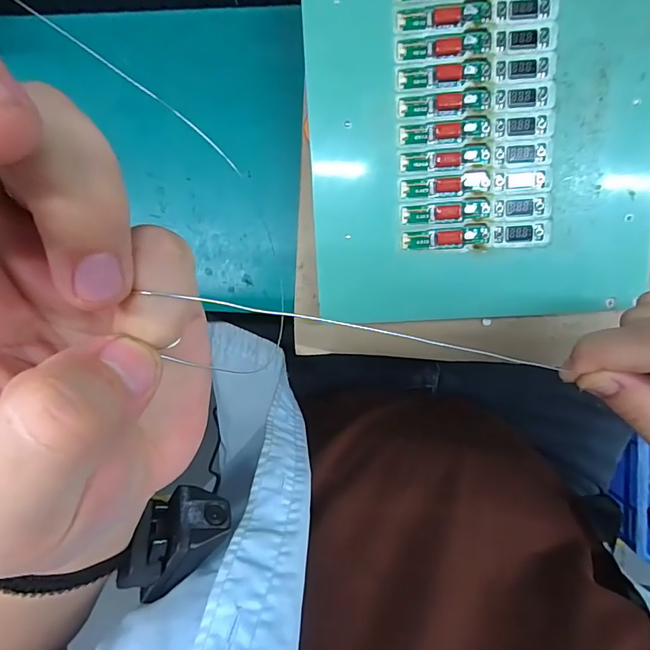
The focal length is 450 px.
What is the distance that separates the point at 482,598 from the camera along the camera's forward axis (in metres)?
0.222

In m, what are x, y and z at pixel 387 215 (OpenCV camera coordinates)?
(0.041, -0.073, 0.302)

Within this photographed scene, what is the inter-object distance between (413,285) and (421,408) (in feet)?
0.488

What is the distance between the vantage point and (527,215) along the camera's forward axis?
298mm

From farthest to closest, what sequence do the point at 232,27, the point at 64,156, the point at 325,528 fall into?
the point at 232,27 > the point at 325,528 > the point at 64,156

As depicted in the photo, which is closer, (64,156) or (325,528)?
(64,156)

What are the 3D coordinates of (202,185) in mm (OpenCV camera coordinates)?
(-90, -102, 331)

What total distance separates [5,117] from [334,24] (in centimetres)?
26.5

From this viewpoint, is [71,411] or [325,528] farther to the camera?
[325,528]

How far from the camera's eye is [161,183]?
0.333 m

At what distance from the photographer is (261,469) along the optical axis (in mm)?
276

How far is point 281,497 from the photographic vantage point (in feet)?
0.853

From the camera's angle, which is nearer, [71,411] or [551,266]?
[71,411]

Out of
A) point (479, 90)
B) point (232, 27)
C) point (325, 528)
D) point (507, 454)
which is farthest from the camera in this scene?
point (507, 454)

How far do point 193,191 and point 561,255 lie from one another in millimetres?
261

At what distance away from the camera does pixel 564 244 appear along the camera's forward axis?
0.982 ft

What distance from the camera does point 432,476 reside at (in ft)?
0.972

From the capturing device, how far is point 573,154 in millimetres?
288

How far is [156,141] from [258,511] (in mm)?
265

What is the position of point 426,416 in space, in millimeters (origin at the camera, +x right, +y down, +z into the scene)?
(88, 79, 393)

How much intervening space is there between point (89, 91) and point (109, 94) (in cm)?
1.4

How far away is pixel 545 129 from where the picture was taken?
0.943 ft

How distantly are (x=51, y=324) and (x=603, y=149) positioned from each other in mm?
319
